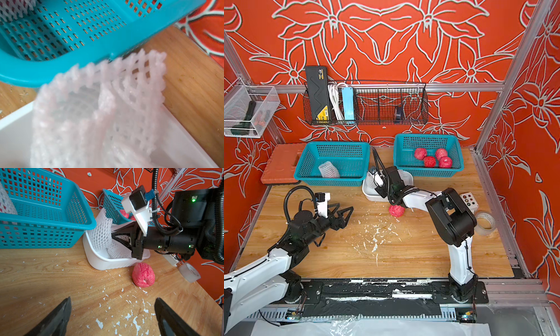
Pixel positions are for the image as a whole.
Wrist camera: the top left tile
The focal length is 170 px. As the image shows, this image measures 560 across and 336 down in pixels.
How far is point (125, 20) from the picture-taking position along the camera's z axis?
298mm

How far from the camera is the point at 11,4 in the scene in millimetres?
212

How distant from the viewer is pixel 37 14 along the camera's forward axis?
250 millimetres

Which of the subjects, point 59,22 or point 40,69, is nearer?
point 40,69

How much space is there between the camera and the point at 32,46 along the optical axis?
0.723ft

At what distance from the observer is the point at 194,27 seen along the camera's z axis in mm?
352

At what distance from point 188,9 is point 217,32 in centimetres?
18.9

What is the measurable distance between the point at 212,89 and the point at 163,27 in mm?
178

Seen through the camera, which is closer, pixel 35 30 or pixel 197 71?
pixel 35 30

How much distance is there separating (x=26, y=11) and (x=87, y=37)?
85 mm

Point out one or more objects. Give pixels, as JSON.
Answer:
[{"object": "white foam net", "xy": [98, 120]}]

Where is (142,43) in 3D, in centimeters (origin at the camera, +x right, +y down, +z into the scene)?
(2.6, -3.2, 14.7)

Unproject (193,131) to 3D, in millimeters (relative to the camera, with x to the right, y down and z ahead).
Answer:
(112, 61, 225)

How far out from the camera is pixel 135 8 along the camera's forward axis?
0.973 ft

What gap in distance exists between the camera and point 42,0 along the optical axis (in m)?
0.266

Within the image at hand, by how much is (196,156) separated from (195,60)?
0.695 feet

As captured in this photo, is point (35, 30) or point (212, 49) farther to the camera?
point (212, 49)

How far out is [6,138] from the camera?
0.369 ft
